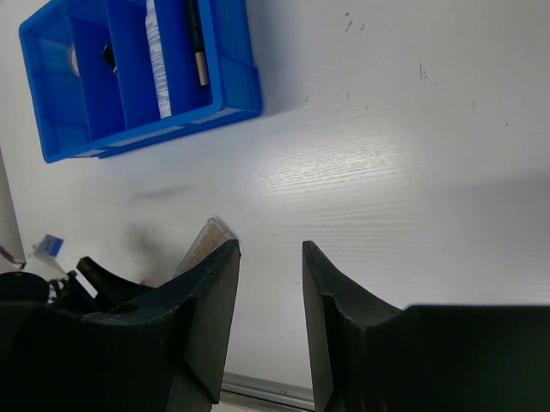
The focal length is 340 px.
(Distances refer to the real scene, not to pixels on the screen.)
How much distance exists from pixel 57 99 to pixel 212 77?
0.328 metres

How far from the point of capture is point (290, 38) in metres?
0.361

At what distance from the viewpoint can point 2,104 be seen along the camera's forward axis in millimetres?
703

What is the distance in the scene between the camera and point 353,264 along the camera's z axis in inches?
14.22

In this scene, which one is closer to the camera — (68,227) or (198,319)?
(198,319)

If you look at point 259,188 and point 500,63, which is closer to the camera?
point 500,63

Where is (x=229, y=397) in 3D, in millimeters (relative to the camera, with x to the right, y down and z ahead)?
(-77, 282, 484)

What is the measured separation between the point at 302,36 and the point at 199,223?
270 millimetres

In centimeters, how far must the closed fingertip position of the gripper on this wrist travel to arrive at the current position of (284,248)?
25.6

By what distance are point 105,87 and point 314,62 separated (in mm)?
311

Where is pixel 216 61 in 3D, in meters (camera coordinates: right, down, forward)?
(-0.063, -0.135, 0.318)

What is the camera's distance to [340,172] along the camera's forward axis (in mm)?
354

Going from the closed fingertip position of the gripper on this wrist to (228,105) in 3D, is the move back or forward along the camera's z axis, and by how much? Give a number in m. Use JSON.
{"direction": "forward", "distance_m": 0.182}

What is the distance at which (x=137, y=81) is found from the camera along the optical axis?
1.401ft

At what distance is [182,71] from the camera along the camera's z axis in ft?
1.307

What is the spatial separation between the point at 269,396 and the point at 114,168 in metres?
0.418

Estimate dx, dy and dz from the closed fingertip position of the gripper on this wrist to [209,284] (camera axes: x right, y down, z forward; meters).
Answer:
(-0.015, 0.004, -0.054)

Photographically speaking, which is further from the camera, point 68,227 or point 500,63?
point 68,227

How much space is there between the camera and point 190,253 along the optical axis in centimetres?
48.1

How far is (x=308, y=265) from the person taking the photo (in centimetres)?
11.8

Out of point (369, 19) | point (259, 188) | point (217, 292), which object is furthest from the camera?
point (259, 188)

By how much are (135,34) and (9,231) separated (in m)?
0.594

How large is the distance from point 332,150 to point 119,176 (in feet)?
1.208

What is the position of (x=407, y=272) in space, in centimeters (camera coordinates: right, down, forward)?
(12.4, 6.8, 33.4)

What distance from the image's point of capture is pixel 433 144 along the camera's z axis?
0.306m

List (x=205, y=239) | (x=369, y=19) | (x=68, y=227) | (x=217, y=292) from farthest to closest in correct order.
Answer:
(x=68, y=227)
(x=205, y=239)
(x=369, y=19)
(x=217, y=292)

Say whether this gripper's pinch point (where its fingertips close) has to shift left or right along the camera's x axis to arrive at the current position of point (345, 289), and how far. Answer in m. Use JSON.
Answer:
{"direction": "right", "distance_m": 0.023}
